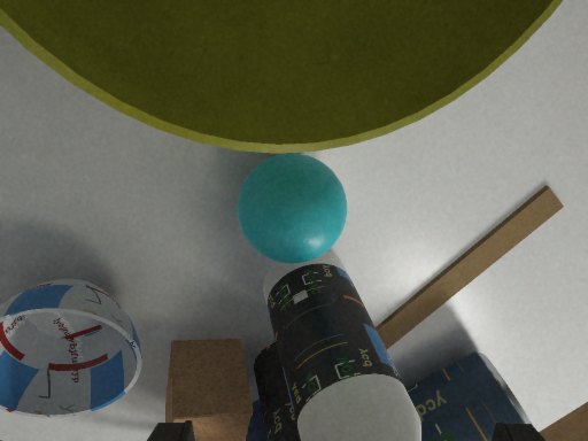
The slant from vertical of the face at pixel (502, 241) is 90°.
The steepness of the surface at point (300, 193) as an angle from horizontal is 48°.
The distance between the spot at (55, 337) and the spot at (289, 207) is 16.8cm.
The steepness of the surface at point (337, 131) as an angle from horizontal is 89°.
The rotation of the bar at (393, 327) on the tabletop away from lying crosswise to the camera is 45°.
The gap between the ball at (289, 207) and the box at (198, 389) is 9.3cm.
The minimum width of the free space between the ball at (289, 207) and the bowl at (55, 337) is 7.3cm.
